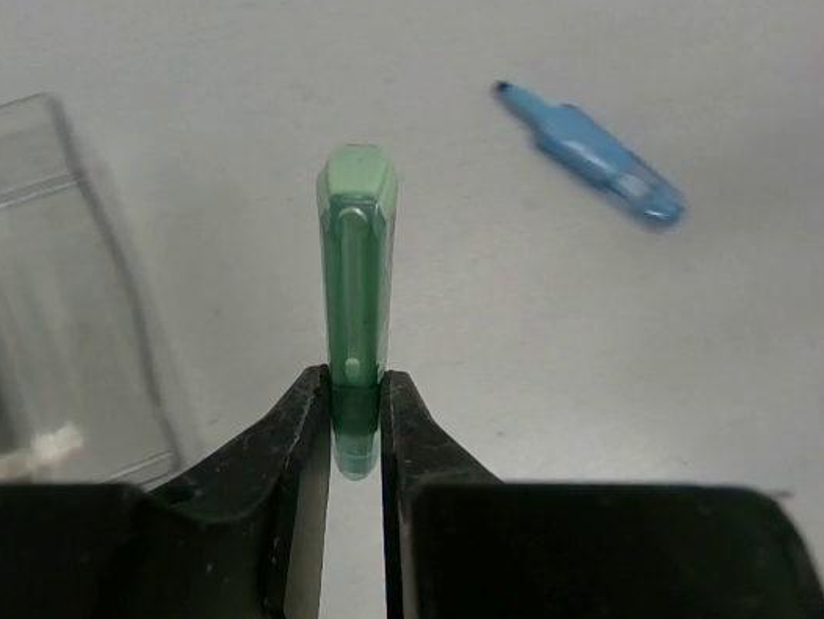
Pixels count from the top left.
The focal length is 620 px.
Question: How long do you think the blue pen located at [569, 135] is (centimeters)? A rough figure will do. Tell me briefly.
Answer: Somewhere around 12 cm.

Question: closest to cam between the blue pen located at [569, 135] and the green marker? Tell me briefly.
Answer: The green marker.

Question: Wider than 1 cm? I mean the blue pen located at [569, 135]. Answer yes or no.
Answer: yes

